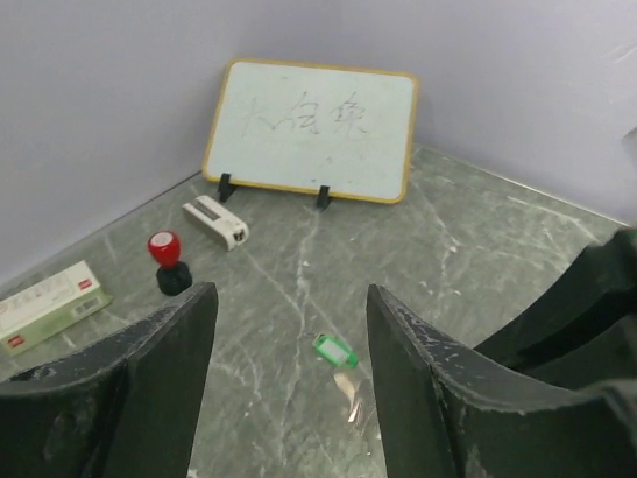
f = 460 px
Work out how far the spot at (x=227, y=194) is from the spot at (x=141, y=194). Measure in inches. The real-world distance between the spot at (x=227, y=194) and the spot at (x=141, y=194) is approximately 5.5 inches.
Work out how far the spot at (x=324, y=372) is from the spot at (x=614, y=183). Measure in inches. The real-world distance between the spot at (x=324, y=372) and the spot at (x=614, y=183) is approximately 20.7 inches.
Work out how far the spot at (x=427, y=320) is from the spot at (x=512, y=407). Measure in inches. The real-world distance between the spot at (x=427, y=320) and the spot at (x=512, y=407) is approximately 19.2 inches.
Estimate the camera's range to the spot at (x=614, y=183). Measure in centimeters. In camera coordinates, the spot at (x=614, y=183) has a depth of 67.4 centimeters.
